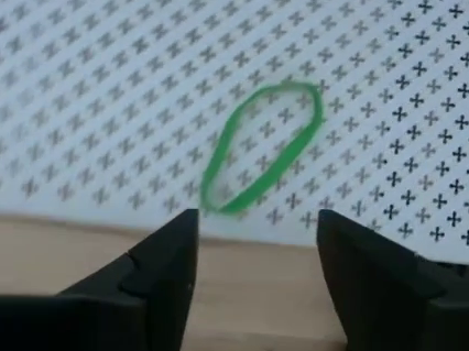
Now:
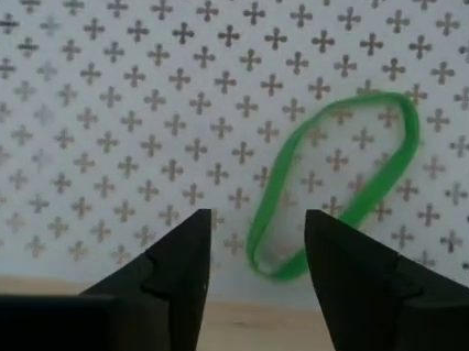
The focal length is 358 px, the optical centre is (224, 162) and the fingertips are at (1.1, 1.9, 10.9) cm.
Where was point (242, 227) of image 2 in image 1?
[197, 176]
